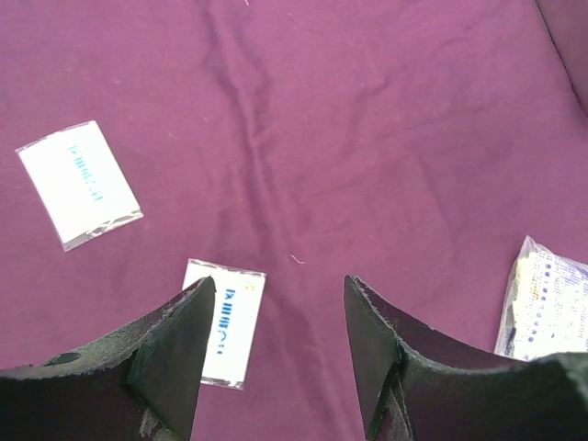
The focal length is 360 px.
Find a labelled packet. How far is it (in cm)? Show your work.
Pixel: (88, 199)
Opposite edges: (55, 132), (104, 232)
Size in pixels = sqrt((104 - 55)^2 + (232 - 132)^2) = 111 px
Physical size ≈ 7.2 cm
Distance from the camera = focal length * physical size / size in pixels = 360 * 7.2 / 111 = 23.4 cm
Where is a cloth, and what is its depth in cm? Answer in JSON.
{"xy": [389, 142], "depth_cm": 27.4}
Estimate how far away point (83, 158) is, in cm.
22.4
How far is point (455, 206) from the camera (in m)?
0.275
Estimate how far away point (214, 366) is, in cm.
21.5
